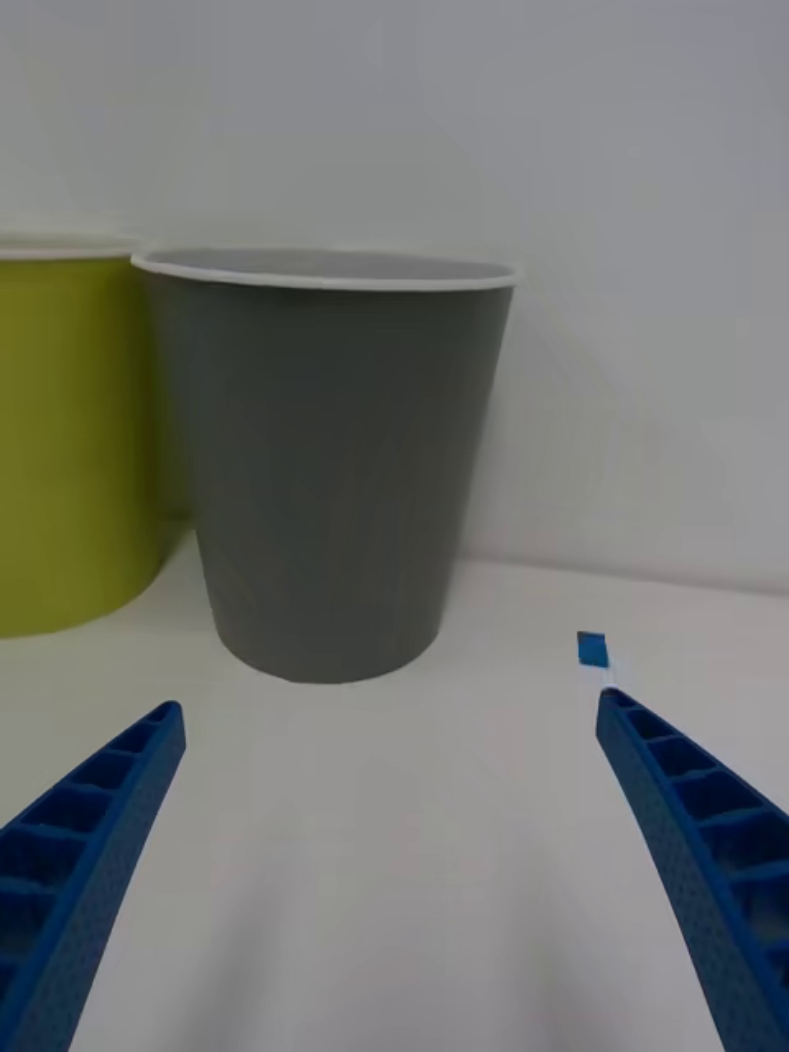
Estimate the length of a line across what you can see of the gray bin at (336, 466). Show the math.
Actual span ≈ 28.7 cm
Opposite edges: (322, 250), (322, 682)
Span in pixels = 682 - 250 = 432 px
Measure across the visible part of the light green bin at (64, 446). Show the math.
Actual span ≈ 26.4 cm
Opposite edges: (79, 240), (79, 620)
Span in pixels = 620 - 240 = 380 px
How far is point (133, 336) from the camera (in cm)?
38.3
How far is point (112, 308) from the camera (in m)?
0.36
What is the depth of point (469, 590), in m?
0.50
